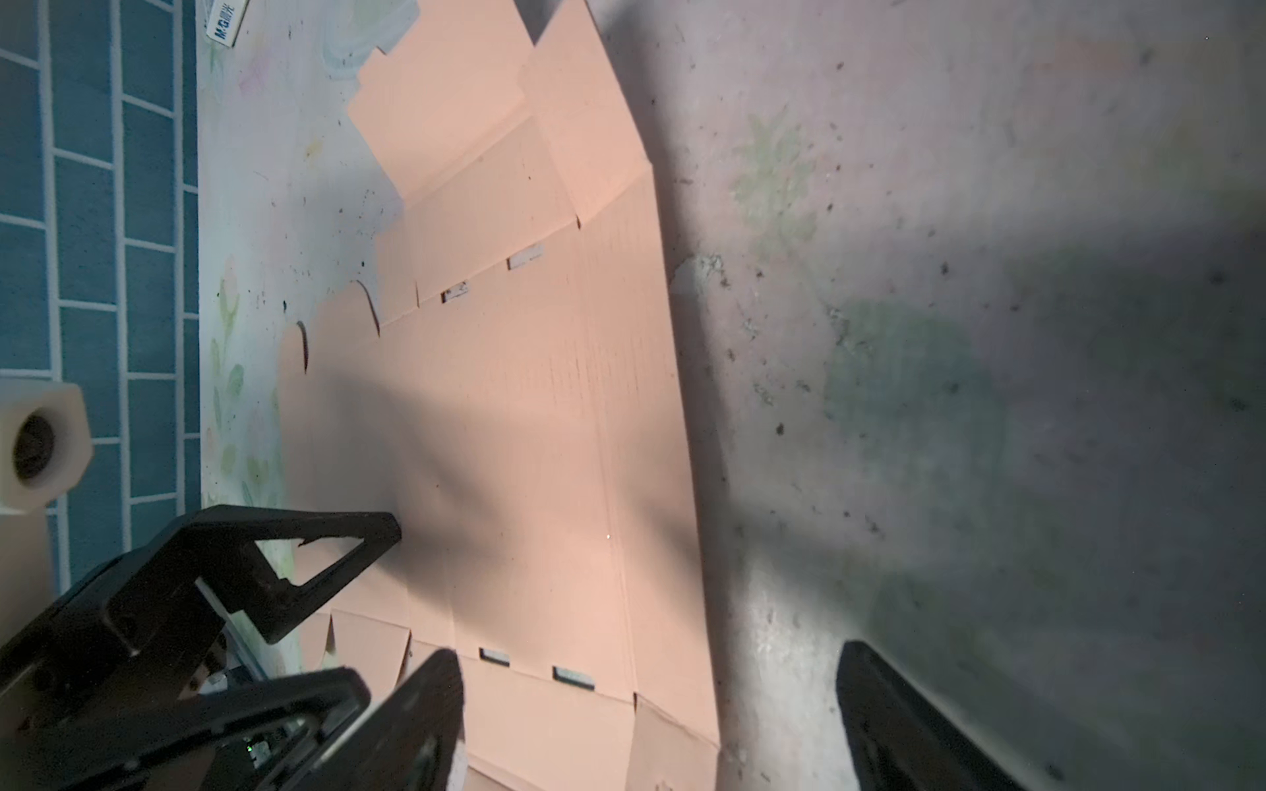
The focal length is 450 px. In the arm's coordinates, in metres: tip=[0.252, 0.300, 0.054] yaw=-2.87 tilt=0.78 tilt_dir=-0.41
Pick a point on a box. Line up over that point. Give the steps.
Box: pixel (481, 402)
Going straight down, the gripper lands at: (725, 603)
Offset right in the picture: about -0.104 m
Offset up in the picture: about 0.054 m
Picture right, in the arm's axes = (cos(yaw), sin(yaw)) = (cos(-2.87), sin(-2.87)) = (-0.963, -0.268)
Picture up, in the arm's axes = (-sin(yaw), cos(yaw)) = (0.268, -0.963)
Move = offset right * picture right + offset up * picture up = -0.104 * (-0.963, -0.268) + 0.054 * (0.268, -0.963) = (0.115, -0.024) m
Target = tip + move = (0.252, 0.300) + (0.115, -0.024) = (0.367, 0.276) m
Distance to move = sqrt(0.115^2 + (-0.024)^2) = 0.117 m
Lined up to begin with (within 0.02 m)? 0.117 >= 0.02, so no
